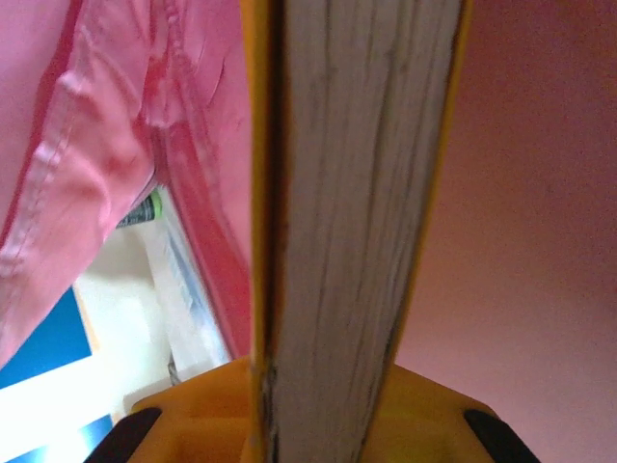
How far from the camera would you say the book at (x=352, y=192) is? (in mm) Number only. 51
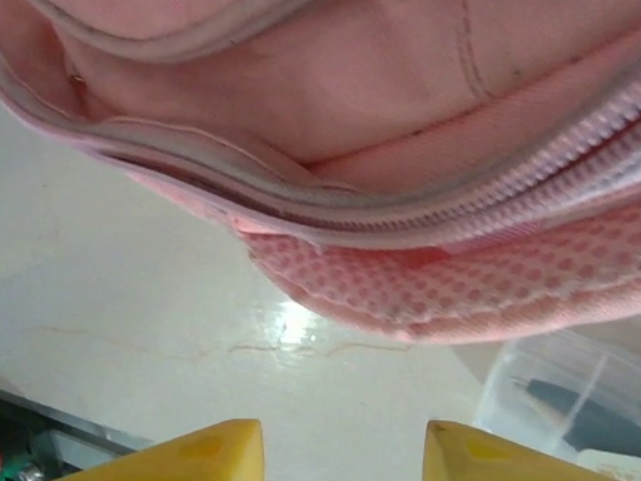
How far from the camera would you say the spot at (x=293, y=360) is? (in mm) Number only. 214
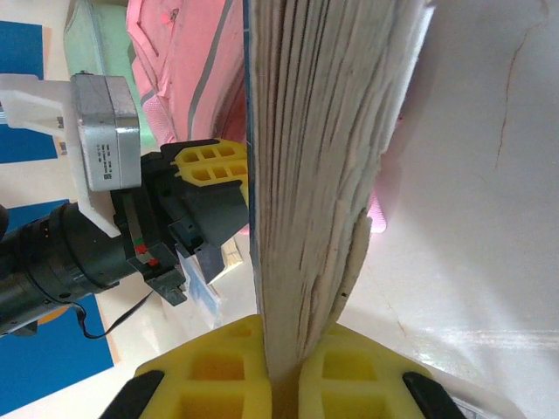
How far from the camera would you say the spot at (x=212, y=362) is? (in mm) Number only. 73
